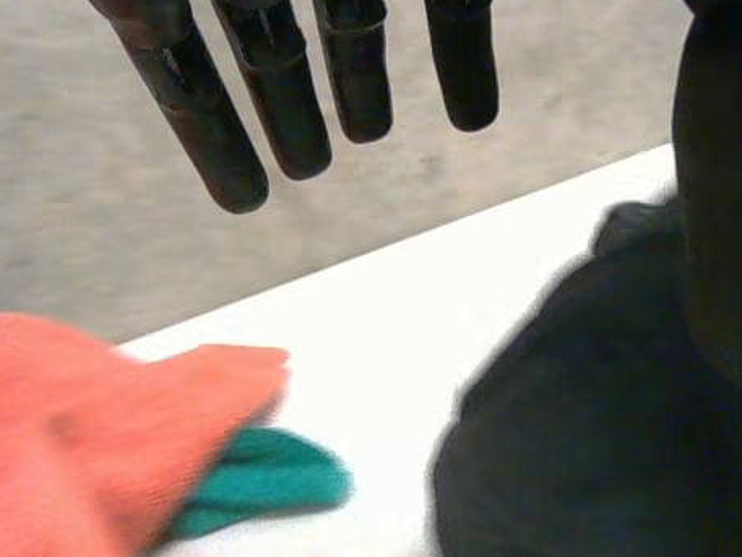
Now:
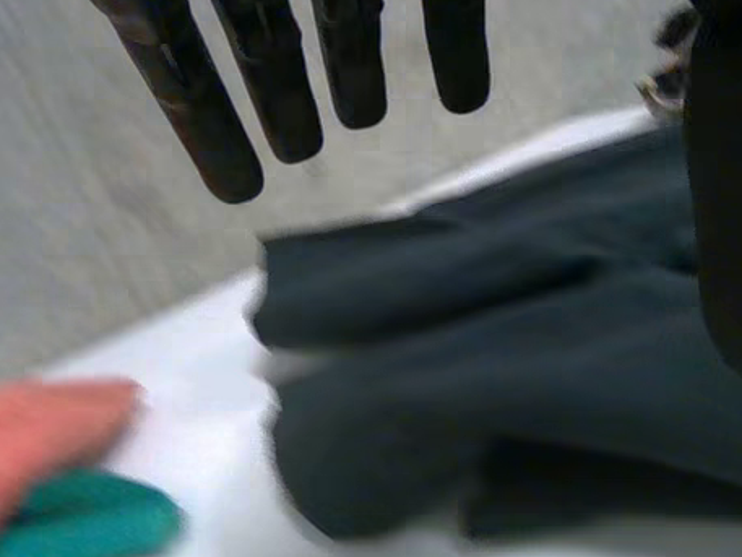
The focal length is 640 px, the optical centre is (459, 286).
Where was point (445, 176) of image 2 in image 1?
[544, 179]
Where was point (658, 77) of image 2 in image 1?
out of view
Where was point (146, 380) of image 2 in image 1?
[284, 348]
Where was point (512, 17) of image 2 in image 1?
[626, 30]
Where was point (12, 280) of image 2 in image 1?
[163, 239]
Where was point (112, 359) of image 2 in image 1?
[244, 322]
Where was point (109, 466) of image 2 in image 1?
[271, 423]
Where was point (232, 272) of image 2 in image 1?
[345, 251]
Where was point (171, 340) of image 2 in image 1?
[297, 311]
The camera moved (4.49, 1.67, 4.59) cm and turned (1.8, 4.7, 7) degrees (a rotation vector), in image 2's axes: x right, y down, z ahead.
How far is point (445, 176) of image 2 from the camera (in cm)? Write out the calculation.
Same point in image 1: (544, 179)
Lens distortion: small
Corrected for the turn = (544, 179) rotated by (-1.8, -4.7, -7) degrees = (479, 194)
Shift in x = 479 - 445 = 34 px
Pixels from centre = 479 - 459 = 20 px
Depth = (focal length * move right - pixels from centre * move ahead) / shift = (640 * 4.49 - 20 * 4.59) / 34 = (2873.6 - 91.8) / 34 = 2781.8 / 34 = 81.8 cm
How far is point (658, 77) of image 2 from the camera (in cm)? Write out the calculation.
Same point in image 1: out of view, so can't triangulate
Depth ~ 59.9 cm
